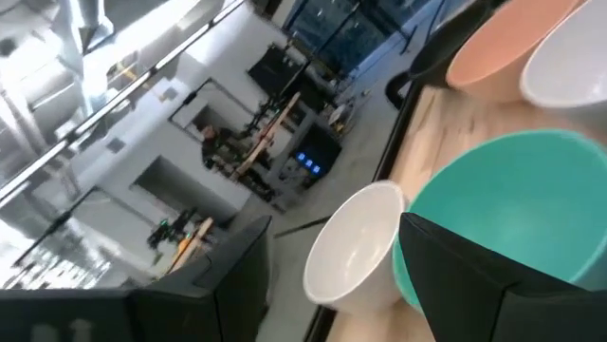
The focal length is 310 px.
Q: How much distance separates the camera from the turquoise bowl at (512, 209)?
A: 0.8ft
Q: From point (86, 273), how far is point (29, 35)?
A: 7.7ft
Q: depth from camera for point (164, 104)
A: 11.9ft
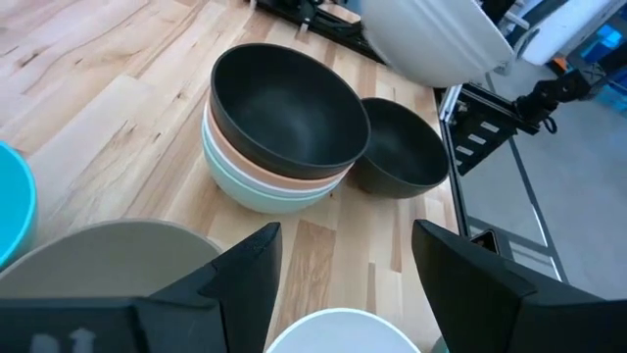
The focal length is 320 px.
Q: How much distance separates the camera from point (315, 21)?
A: 2.1ft
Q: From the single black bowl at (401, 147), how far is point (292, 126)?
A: 0.6ft
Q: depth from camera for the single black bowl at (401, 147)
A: 1.6ft
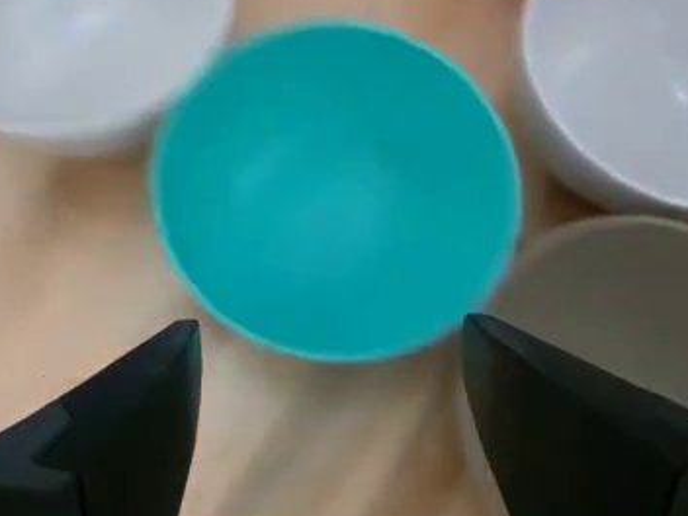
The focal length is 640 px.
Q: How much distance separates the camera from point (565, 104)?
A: 1.1ft
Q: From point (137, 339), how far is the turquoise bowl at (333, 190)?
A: 0.4ft
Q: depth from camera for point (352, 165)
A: 1.1ft
